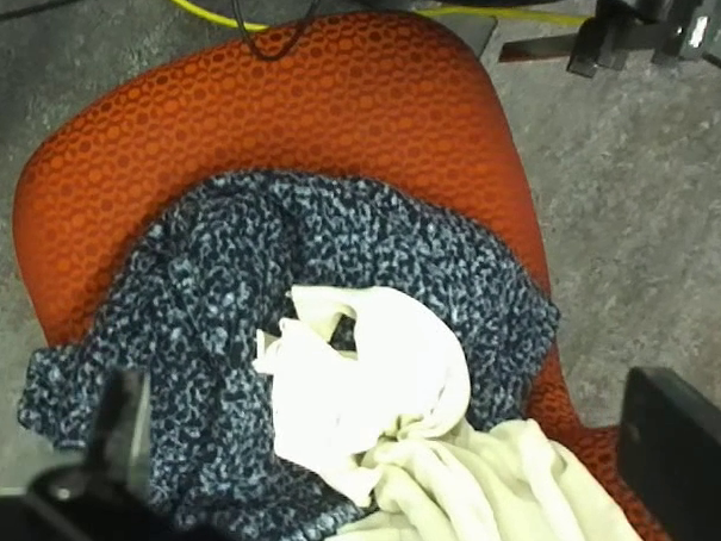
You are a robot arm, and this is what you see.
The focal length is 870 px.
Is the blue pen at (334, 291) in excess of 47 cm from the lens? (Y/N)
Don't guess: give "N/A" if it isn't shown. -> N/A
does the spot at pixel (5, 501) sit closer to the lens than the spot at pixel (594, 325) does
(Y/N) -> Y
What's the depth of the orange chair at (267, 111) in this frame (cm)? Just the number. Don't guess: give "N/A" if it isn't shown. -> 81.0
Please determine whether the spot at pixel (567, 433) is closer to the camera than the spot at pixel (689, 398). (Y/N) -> N
